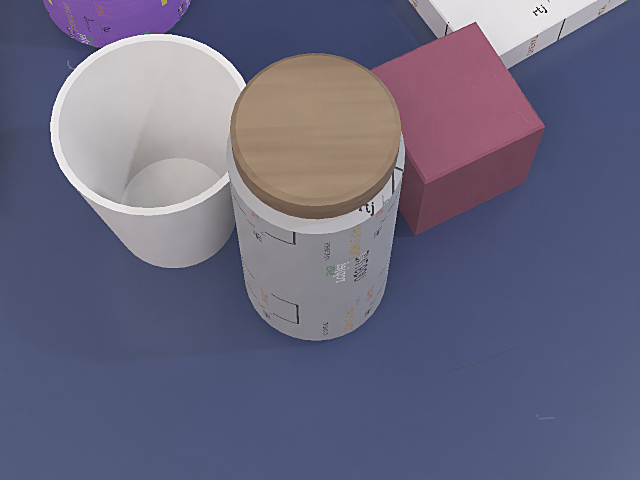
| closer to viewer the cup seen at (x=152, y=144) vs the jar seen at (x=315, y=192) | the jar |
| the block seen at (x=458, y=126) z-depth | 51.1 cm |
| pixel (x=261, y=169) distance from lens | 40.6 cm |
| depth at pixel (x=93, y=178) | 51.7 cm |
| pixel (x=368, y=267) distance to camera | 46.9 cm |
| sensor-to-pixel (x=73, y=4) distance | 55.4 cm |
